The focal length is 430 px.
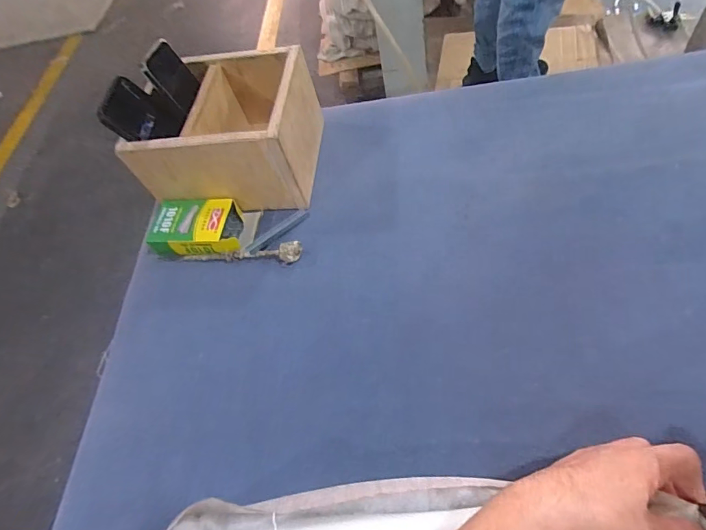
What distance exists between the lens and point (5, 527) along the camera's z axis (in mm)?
1394

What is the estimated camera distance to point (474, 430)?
0.42 m

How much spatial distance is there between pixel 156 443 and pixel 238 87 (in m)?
0.48

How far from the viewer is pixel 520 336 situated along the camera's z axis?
45.8cm

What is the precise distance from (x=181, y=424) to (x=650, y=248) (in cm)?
55.7

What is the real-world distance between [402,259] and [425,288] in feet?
0.16

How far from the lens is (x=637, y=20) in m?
1.38

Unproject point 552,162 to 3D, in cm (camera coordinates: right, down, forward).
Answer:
(26.9, -13.8, 57.4)

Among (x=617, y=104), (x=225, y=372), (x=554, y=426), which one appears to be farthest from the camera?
(x=617, y=104)

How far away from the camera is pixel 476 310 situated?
479mm

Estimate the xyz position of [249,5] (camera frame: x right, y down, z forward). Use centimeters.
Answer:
(-53.4, -134.1, 226.1)

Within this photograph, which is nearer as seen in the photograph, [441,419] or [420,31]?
[441,419]

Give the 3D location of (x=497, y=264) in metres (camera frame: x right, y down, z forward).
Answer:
(0.172, -0.001, 0.508)

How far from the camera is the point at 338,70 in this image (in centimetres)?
176.6

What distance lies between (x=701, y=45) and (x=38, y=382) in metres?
2.42

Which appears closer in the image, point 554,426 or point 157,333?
point 554,426

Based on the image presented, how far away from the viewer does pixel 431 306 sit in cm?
48.8

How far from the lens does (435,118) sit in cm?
66.6

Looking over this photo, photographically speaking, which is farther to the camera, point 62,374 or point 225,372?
point 62,374

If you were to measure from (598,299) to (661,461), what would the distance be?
0.20 meters

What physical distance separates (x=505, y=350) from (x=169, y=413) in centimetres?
36.7

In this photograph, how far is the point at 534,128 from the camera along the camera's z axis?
0.62 meters

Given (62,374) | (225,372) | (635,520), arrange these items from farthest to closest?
1. (62,374)
2. (225,372)
3. (635,520)
